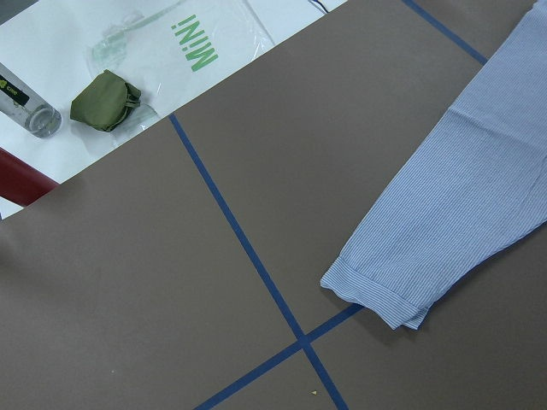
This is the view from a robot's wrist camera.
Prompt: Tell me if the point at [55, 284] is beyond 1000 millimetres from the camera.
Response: No

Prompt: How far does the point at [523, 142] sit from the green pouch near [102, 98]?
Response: 695 millimetres

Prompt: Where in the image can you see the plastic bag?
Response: [188, 43]

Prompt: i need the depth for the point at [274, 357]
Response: 443 millimetres

